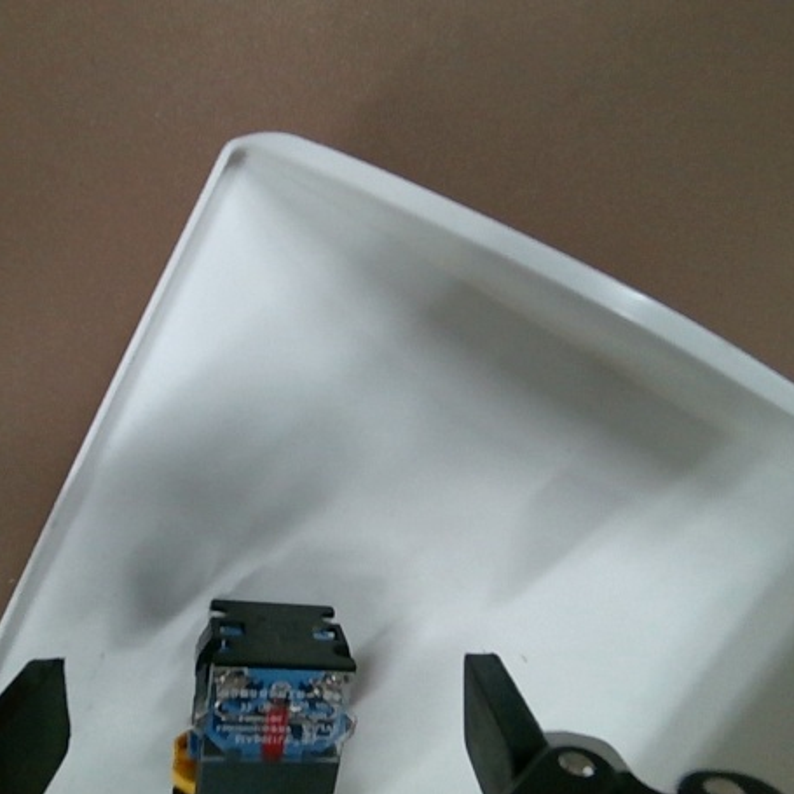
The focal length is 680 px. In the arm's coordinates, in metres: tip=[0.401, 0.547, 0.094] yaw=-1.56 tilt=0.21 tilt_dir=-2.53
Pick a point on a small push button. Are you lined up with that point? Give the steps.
Small push button: at (273, 697)
Where the gripper would land: (265, 667)
Gap right in the picture ≈ 0.001 m
Gap up in the picture ≈ 0.000 m
Picture right, in the arm's axes = (cos(yaw), sin(yaw)) = (cos(-1.56), sin(-1.56)) = (0.011, -1.000)
Picture up, in the arm's axes = (-sin(yaw), cos(yaw)) = (1.000, 0.011)
Move = gap right × picture right + gap up × picture up = 0.001 × (0.011, -1.000) + 0.000 × (1.000, 0.011) = (0.000, -0.001) m
Target = tip + move = (0.401, 0.547) + (0.000, -0.001) = (0.401, 0.546) m
Distance to move = √(0.000² + (-0.001)²) = 0.001 m
Lined up (within 0.02 m)? 0.001 < 0.02, so yes
